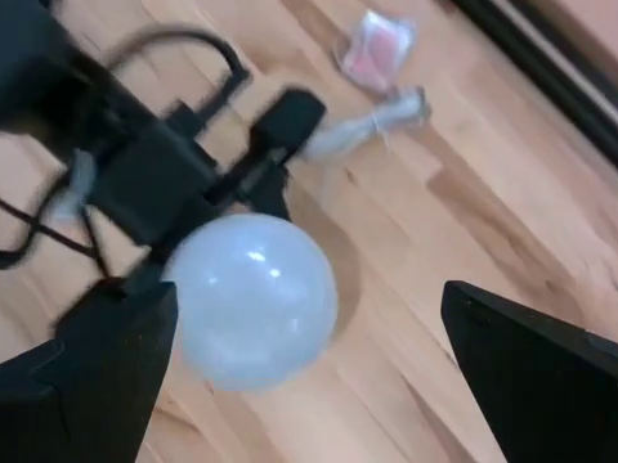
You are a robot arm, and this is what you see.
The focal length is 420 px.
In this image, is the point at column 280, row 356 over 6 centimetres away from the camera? yes
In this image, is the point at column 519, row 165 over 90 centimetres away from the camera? no
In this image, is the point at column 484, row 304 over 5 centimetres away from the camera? yes
